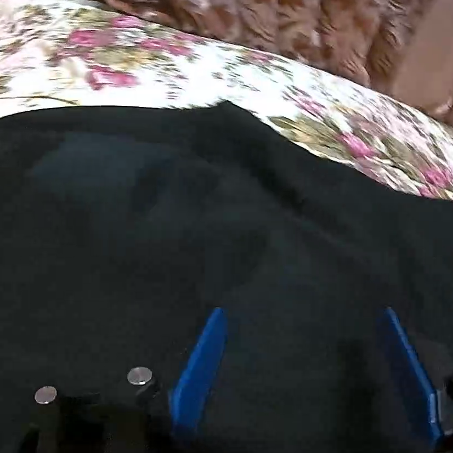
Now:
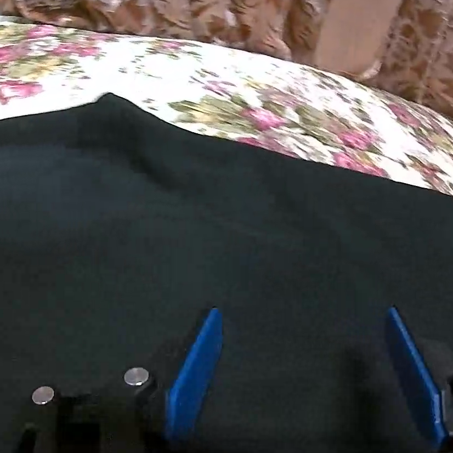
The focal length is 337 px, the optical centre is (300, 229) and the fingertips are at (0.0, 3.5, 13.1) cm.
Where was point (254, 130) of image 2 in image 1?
[350, 157]
